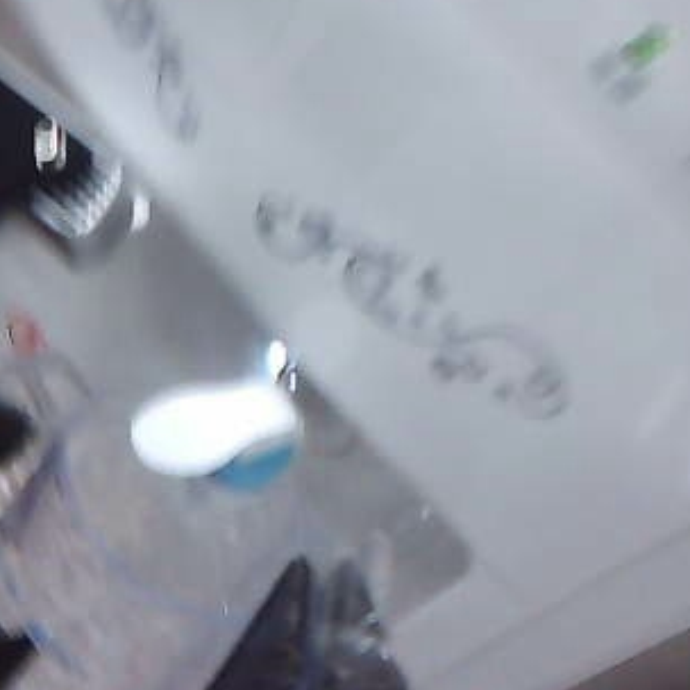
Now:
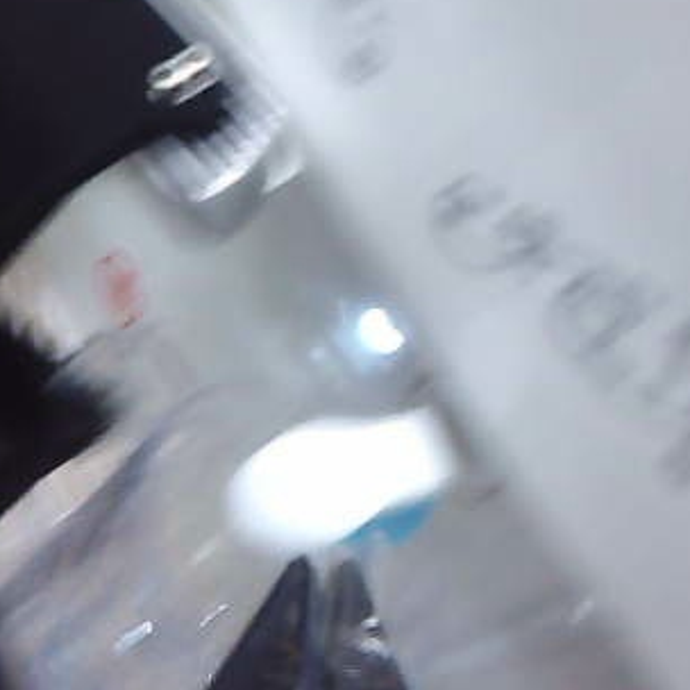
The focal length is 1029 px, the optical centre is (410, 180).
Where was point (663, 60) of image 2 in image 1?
[378, 96]
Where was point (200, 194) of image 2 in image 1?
[78, 235]
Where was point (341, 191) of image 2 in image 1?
[189, 222]
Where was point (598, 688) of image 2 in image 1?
[434, 562]
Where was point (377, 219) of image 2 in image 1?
[218, 238]
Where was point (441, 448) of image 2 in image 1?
[292, 402]
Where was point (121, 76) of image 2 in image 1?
[8, 158]
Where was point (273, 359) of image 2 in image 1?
[170, 378]
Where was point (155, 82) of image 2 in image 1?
[34, 160]
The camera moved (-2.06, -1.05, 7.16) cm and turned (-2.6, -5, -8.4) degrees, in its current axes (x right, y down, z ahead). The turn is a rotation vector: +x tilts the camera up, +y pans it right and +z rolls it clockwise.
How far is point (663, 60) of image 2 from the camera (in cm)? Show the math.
Same point in image 1: (378, 96)
Lens distortion: small
Without the rotation = (378, 96) rotated by (2.6, 5, 8.4) degrees = (484, 52)
Parallax in x = 484 - 663 = -179 px
Pixels from centre = 484 - 410 = 74 px
Depth = (focal length * move right - pixels from centre * move ahead) / parallax = (1029 * (-2.06) - 74 * 7.16) / (-179) = (-2119.74 - 529.84) / (-179) = -2649.58 / (-179) = 14.8 cm
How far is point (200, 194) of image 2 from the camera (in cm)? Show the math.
Same point in image 1: (78, 235)
Lens distortion: small
Without the rotation = (78, 235) rotated by (2.6, 5, 8.4) degrees = (174, 146)
Parallax in y = 146 - 194 = -48 px
Pixels from centre = 146 - 180 = -34 px
Depth = (focal length * move down - pixels from centre * move ahead) / parallax = (1029 * (-1.05) - (-34) * 7.16) / (-48) = (-1080.45 - (-243.44)) / (-48) = -837.01 / (-48) = 17.4 cm
